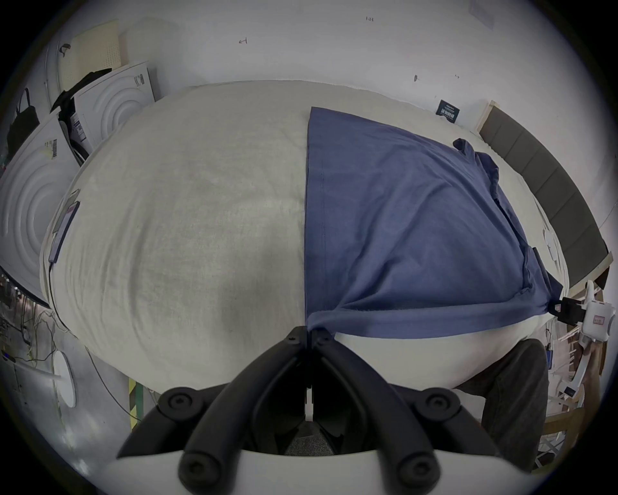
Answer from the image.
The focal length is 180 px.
Query: Compare the depth of the spot at pixel 249,303 and the spot at pixel 405,131. Which is farther?
Result: The more distant is the spot at pixel 405,131.
Query: Compare the depth of the spot at pixel 285,152 and the spot at pixel 320,97. Which is farther?
Result: The more distant is the spot at pixel 320,97.
Query: Compare the depth of the spot at pixel 311,298 and the spot at pixel 228,136. Which is farther?
Result: The more distant is the spot at pixel 228,136.
Query: Work out how far the spot at pixel 320,97 is from the spot at pixel 228,136.
Result: The distance is about 14.8 inches.
Query: Give me the range from the camera to the spot at pixel 440,354.
Result: About 6.1 inches from the camera.
Query: distance the spot at pixel 285,152 and the spot at pixel 405,131
Result: 13.4 inches or so.
